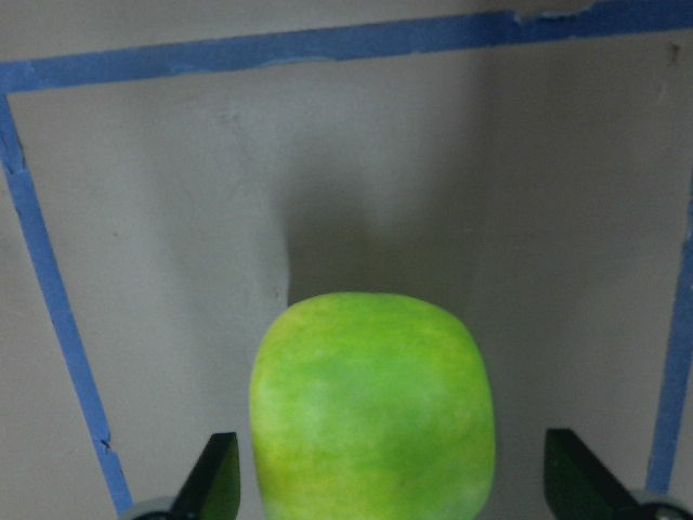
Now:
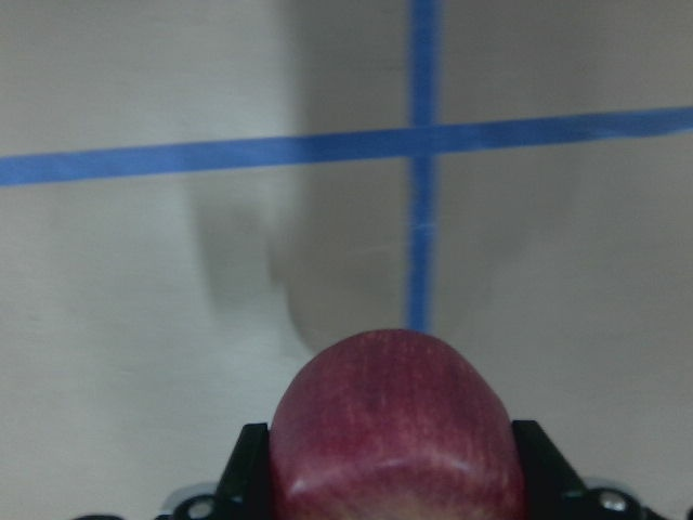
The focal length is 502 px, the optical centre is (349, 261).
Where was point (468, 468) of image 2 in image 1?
moved
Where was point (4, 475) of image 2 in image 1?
out of view
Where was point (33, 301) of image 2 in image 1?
out of view
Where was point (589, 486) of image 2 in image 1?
on the gripper
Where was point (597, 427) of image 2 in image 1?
hidden
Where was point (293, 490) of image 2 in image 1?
moved
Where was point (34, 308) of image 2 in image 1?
out of view
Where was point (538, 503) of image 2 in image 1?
on the gripper
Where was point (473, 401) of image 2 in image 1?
moved
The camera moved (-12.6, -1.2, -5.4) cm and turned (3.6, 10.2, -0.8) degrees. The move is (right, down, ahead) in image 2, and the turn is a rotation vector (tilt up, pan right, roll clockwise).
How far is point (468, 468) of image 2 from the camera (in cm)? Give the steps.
Same point in image 1: it moved, so can't triangulate
Depth by eye ≈ 10.5 cm
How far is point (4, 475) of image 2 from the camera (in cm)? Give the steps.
Same point in image 1: out of view, so can't triangulate
Depth by eye ≈ 23.8 cm
